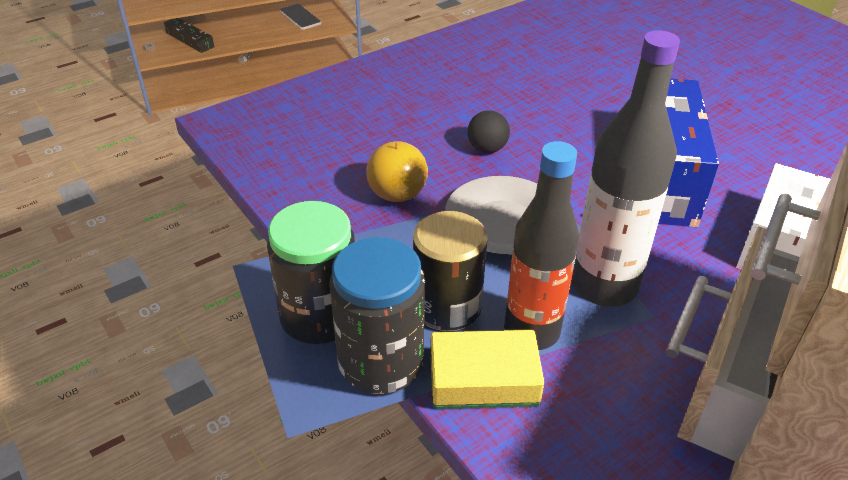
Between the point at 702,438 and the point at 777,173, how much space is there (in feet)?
1.222

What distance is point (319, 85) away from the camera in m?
1.184

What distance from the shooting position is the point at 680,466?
2.344 feet

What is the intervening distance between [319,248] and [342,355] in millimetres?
105

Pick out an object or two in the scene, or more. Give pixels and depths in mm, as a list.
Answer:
- ball [488, 131]: 1021 mm
- jar [306, 266]: 738 mm

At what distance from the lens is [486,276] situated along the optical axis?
2.920 ft

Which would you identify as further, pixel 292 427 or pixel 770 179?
pixel 770 179

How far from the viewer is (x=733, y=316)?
0.686 meters

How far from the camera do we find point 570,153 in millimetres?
675

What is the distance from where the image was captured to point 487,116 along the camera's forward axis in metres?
1.027

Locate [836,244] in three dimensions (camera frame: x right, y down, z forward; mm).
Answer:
(300, 3, 572)

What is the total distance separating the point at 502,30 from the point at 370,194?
18.75 inches

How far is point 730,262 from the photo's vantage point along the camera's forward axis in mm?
910

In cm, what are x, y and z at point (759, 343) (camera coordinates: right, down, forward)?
(33.9, 10.5, 79.5)

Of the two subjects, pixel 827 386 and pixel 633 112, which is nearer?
pixel 827 386

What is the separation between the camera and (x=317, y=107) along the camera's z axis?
1.140 metres

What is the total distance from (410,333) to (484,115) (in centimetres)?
40.6

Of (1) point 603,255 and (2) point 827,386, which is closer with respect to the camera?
(2) point 827,386
